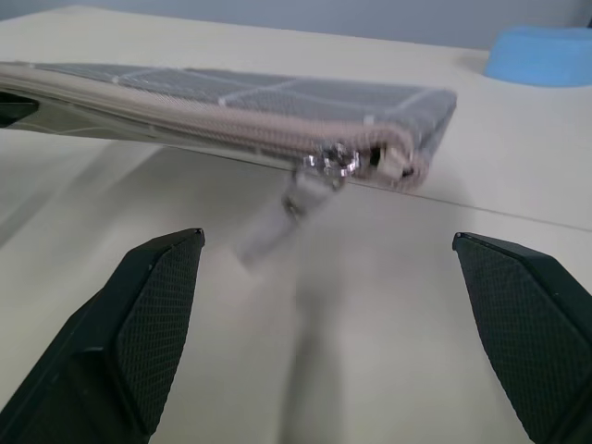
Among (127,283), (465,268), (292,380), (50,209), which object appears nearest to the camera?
(127,283)

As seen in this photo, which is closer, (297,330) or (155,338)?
(155,338)

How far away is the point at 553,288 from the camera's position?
0.066m

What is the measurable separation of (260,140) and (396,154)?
0.038 m

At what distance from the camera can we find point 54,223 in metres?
0.227

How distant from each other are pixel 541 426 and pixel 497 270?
0.031 metres

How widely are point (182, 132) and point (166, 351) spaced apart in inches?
2.80

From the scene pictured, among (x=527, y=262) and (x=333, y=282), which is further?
(x=333, y=282)

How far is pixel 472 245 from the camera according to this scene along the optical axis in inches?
3.69

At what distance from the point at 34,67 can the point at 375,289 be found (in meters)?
0.175

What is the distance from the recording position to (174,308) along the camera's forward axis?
79mm

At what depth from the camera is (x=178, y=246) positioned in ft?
0.273

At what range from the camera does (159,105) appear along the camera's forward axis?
11.6 cm

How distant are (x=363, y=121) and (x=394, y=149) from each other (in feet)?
0.035

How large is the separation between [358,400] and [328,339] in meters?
0.028

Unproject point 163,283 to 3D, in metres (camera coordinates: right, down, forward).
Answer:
(-0.026, 0.012, 0.073)

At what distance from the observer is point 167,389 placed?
0.240 ft

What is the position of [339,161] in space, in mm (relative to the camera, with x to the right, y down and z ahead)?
(13, -16, 95)

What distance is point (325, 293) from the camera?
176mm

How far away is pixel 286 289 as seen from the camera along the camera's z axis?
17.9 cm

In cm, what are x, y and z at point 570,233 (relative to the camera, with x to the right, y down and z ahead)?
(16.6, 0.7, 21.5)

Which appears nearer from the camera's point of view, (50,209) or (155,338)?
(155,338)

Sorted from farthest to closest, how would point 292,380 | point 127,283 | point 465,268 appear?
point 292,380
point 465,268
point 127,283
